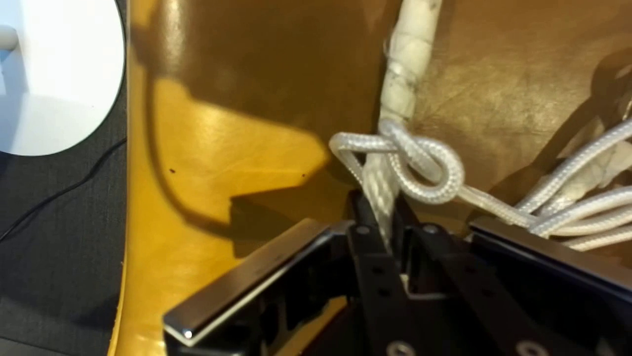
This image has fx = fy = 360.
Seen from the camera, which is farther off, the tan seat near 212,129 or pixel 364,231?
tan seat near 212,129
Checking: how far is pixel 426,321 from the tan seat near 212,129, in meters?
0.118
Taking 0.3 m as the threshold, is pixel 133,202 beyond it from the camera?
No
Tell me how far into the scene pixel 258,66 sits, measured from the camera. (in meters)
0.154
